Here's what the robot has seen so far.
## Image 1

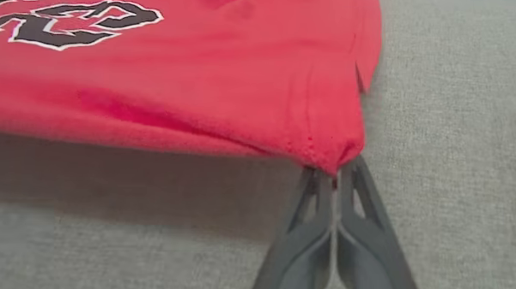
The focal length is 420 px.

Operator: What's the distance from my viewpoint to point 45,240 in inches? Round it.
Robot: Its depth is about 7 in.
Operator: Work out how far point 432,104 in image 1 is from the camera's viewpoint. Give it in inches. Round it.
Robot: Roughly 8 in.
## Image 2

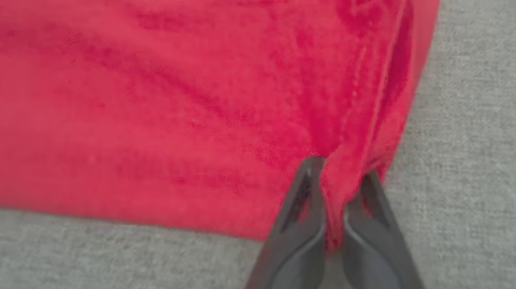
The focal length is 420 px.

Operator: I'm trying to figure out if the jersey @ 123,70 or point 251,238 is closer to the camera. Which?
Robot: That would be point 251,238.
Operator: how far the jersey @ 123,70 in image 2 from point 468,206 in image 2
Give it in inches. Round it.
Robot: They're about 4 in apart.
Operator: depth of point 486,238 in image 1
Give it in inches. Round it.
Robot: About 6 in from the camera.
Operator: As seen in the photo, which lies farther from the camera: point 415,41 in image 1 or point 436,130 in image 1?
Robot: Point 415,41 in image 1 sits farther back.
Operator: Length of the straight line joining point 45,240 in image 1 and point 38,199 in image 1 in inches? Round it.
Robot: Best guess: 1 in.
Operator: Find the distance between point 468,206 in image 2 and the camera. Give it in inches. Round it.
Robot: 4 in or so.
